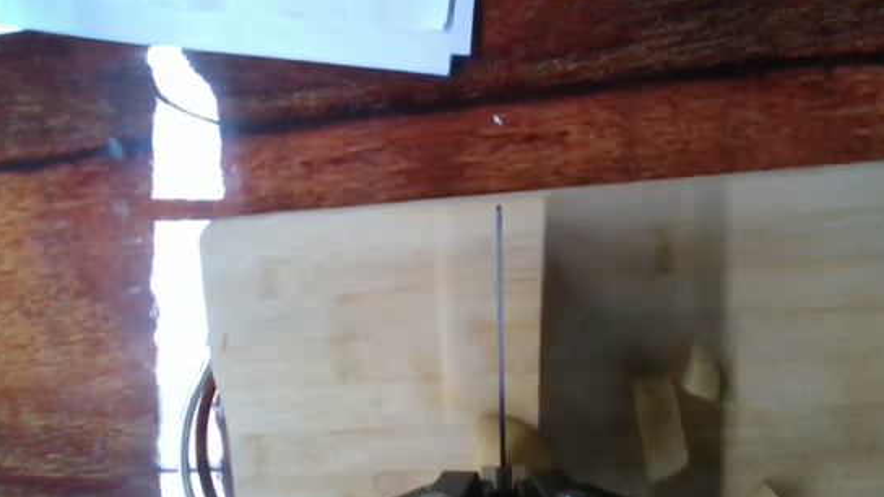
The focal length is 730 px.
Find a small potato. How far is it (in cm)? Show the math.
Position in the image: (665, 450)
Endpoints: (652, 379), (670, 477)
Size in pixels = √((670 − 652)² + (477 − 379)²) = 100 px
Physical size ≈ 4.0 cm
Distance from the camera = focal length × physical size ÷ size in pixels = 730 × 4.0 ÷ 100 = 29.2 cm
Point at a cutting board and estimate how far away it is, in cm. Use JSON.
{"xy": [821, 268], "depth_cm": 30.0}
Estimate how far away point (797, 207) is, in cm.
30.0
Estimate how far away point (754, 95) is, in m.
0.314
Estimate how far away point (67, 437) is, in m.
0.363
